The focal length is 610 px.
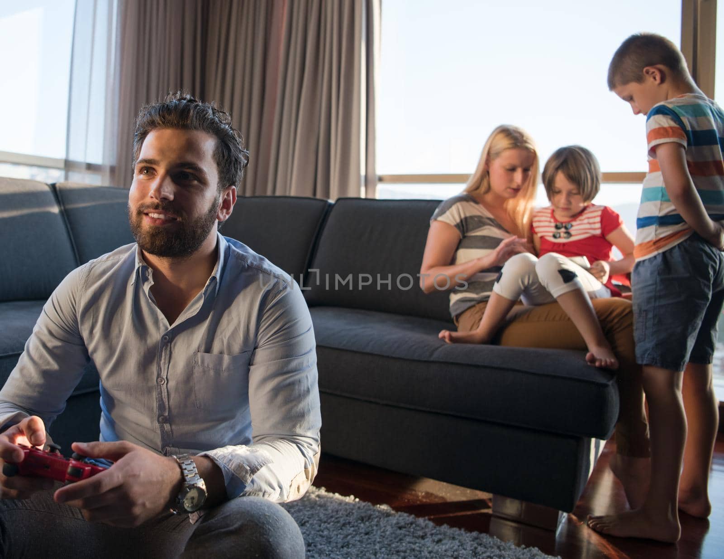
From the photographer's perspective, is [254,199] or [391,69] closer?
[254,199]

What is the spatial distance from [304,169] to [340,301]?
4.76 feet

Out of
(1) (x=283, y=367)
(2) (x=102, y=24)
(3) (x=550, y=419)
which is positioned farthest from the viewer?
(2) (x=102, y=24)

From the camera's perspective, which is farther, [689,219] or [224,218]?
[689,219]

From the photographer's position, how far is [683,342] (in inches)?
60.6

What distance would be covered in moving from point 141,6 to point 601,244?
3027 mm

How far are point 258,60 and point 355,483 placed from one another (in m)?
2.94

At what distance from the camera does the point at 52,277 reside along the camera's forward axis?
226 cm

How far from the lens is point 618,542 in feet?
5.05

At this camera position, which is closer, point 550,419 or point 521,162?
point 550,419

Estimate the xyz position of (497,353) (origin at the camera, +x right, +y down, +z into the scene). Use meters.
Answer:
(0.36, 0.20, 1.61)

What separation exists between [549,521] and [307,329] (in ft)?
3.13

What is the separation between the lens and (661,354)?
1.54 m

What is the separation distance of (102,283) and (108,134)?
273 cm

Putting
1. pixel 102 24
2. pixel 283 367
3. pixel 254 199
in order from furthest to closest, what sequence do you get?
pixel 102 24, pixel 254 199, pixel 283 367

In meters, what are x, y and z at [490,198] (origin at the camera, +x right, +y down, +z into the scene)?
(0.45, -0.28, 2.10)

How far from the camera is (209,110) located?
1080mm

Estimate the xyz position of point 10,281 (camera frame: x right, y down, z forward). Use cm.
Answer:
(-123, 1, 213)

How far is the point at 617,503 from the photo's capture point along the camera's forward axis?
1806 mm

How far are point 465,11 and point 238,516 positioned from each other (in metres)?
3.23

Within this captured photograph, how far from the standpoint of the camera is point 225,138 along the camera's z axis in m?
1.10

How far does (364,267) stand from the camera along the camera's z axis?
2.43 metres

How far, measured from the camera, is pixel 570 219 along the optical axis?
208 cm
